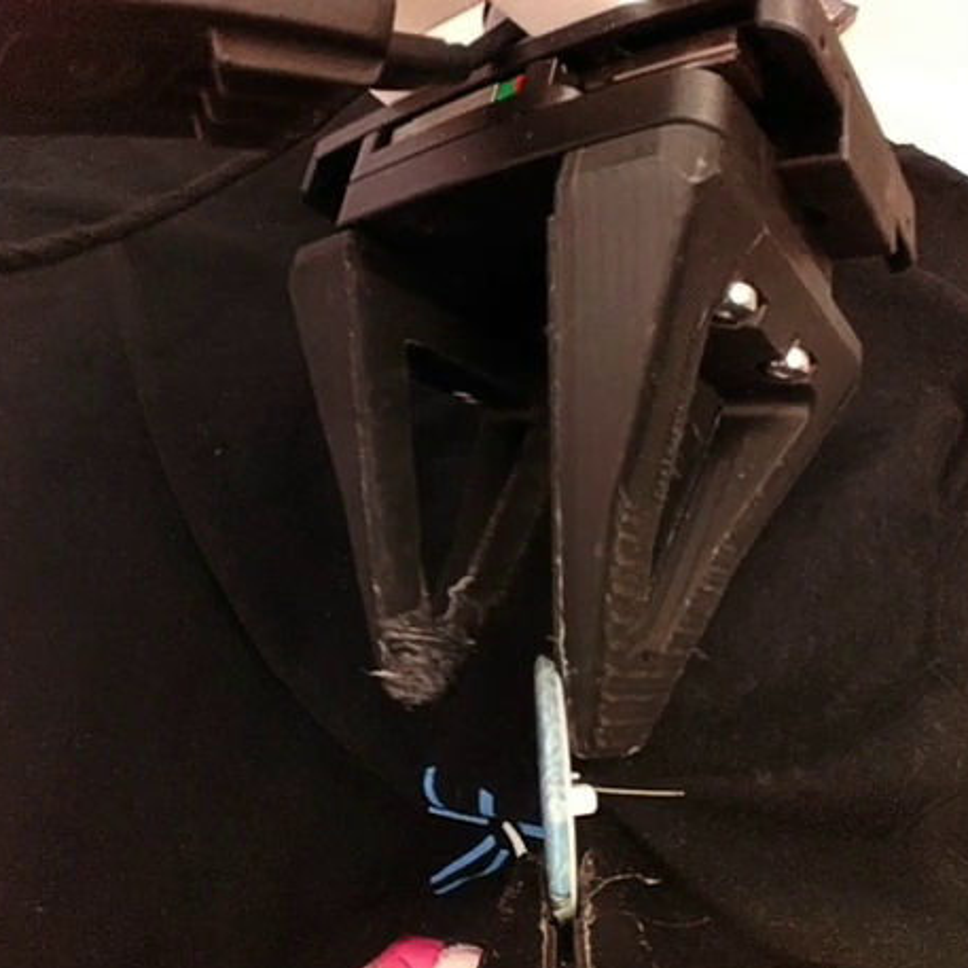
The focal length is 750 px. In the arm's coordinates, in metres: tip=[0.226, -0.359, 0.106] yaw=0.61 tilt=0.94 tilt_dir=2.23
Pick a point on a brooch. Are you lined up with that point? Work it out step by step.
Brooch: pixel (551, 774)
Going straight down, the gripper lands at: (587, 874)
Error right in the image ~ 0.001 m
Error up in the image ~ 0.013 m
Image right, in the arm's axes = (cos(yaw), sin(yaw)) = (cos(0.61), sin(0.61)) = (0.820, 0.573)
Image up, in the arm's axes = (-sin(yaw), cos(yaw)) = (-0.573, 0.820)
Move = error right * image right + error up * image up = 0.001 * (0.820, 0.573) + 0.013 * (-0.573, 0.820) = (-0.007, 0.011) m
Target = tip + move = (0.226, -0.359) + (-0.007, 0.011) = (0.219, -0.348) m
Distance to move = sqrt((-0.007)**2 + 0.011**2) = 0.013 m
Lined up (within 0.02 m)? 0.013 < 0.02, so yes
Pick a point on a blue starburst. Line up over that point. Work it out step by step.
Blue starburst: pixel (486, 803)
Going straight down, the gripper lands at: (587, 874)
Error right in the image ~ -0.025 m
Error up in the image ~ 0.020 m
Image right, in the arm's axes = (cos(yaw), sin(yaw)) = (cos(0.61), sin(0.61)) = (0.820, 0.573)
Image up, in the arm's axes = (-sin(yaw), cos(yaw)) = (-0.573, 0.820)
Move = error right * image right + error up * image up = -0.025 * (0.820, 0.573) + 0.020 * (-0.573, 0.820) = (-0.032, 0.002) m
Target = tip + move = (0.226, -0.359) + (-0.032, 0.002) = (0.194, -0.357) m
Distance to move = sqrt((-0.032)**2 + 0.002**2) = 0.032 m
Already lined up (within 0.02 m)? 0.032 >= 0.02, so no
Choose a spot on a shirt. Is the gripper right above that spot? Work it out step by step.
Shirt: pixel (890, 638)
Going straight down, the gripper lands at: (587, 874)
Error right in the image ~ 0.089 m
Error up in the image ~ 0.057 m
Image right, in the arm's axes = (cos(yaw), sin(yaw)) = (cos(0.61), sin(0.61)) = (0.820, 0.573)
Image up, in the arm's axes = (-sin(yaw), cos(yaw)) = (-0.573, 0.820)
Move = error right * image right + error up * image up = 0.089 * (0.820, 0.573) + 0.057 * (-0.573, 0.820) = (0.040, 0.098) m
Target = tip + move = (0.226, -0.359) + (0.040, 0.098) = (0.266, -0.261) m
Distance to move = sqrt(0.040**2 + 0.098**2) = 0.106 m
Lined up (within 0.02 m)? 0.106 >= 0.02, so no
